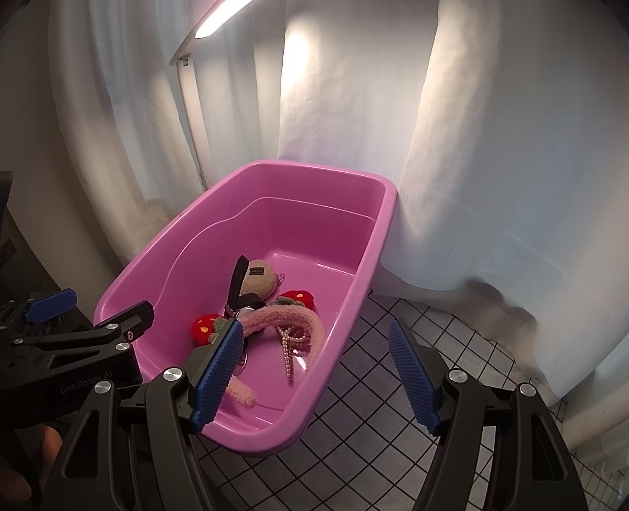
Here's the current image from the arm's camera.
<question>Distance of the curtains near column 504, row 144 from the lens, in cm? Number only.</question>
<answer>17.9</answer>
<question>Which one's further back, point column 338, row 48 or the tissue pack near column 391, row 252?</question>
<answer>Not in the image</answer>
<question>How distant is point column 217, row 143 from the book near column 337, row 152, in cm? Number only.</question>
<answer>No book in this image</answer>
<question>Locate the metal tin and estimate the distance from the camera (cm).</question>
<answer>No metal tin in this image</answer>
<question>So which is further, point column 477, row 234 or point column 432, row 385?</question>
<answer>point column 477, row 234</answer>
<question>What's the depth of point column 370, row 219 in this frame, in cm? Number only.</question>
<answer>38.3</answer>
